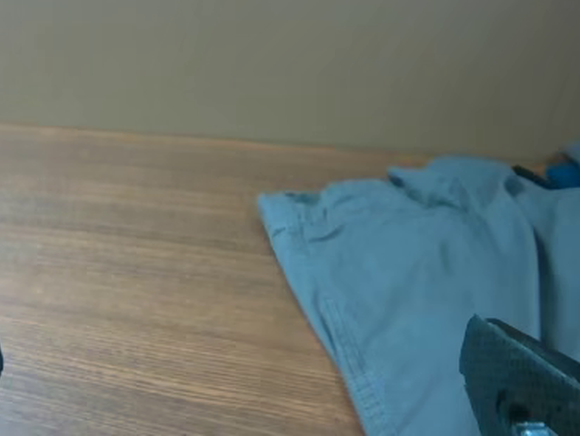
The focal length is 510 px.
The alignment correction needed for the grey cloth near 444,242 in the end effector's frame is 17.0 centimetres right and 16.2 centimetres down.
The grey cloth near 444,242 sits 35.7 centimetres from the gripper's fingertips.
